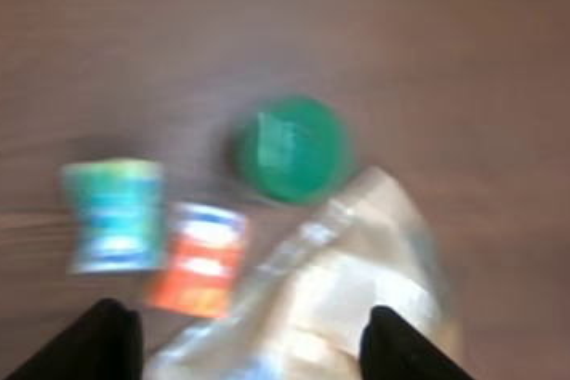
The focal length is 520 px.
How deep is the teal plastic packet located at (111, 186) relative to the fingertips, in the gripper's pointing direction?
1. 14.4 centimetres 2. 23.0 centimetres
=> 2.
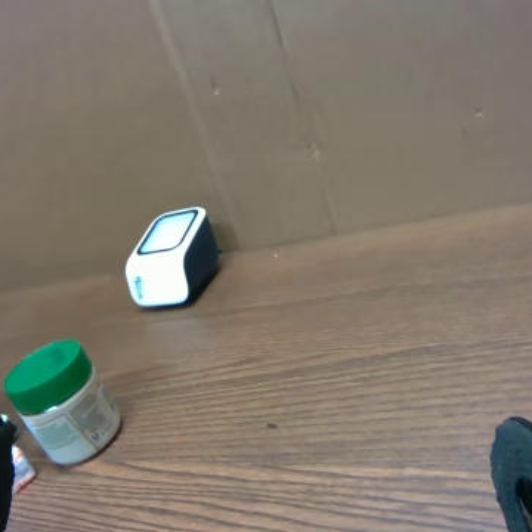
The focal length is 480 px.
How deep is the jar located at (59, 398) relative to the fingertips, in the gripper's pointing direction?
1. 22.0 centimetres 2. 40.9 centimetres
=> 1.
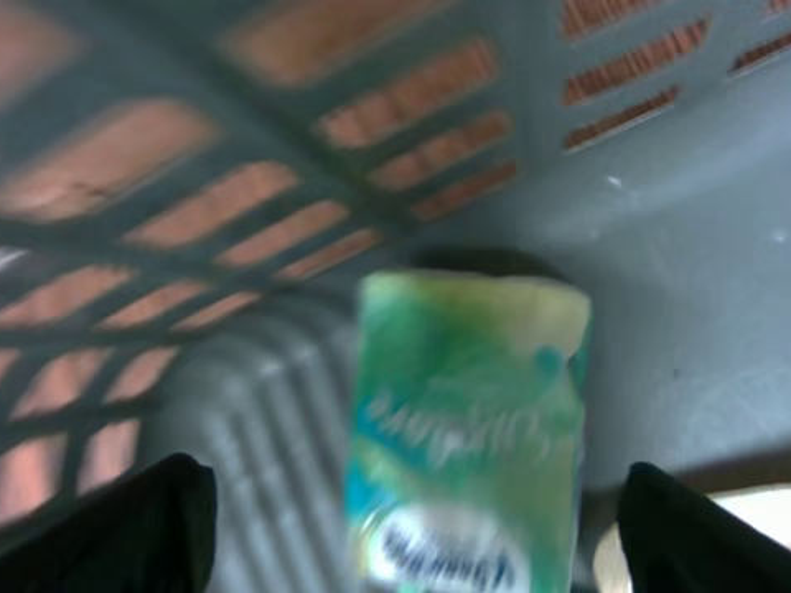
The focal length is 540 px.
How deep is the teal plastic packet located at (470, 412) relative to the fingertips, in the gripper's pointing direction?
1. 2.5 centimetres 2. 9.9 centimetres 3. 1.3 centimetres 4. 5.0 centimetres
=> 1.
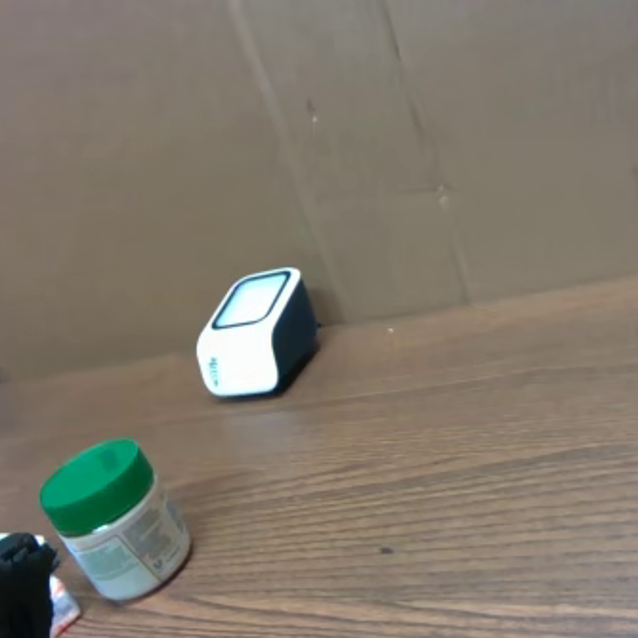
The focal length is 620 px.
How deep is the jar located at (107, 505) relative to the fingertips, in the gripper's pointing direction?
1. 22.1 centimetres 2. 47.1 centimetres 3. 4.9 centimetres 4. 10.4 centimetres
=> 1.
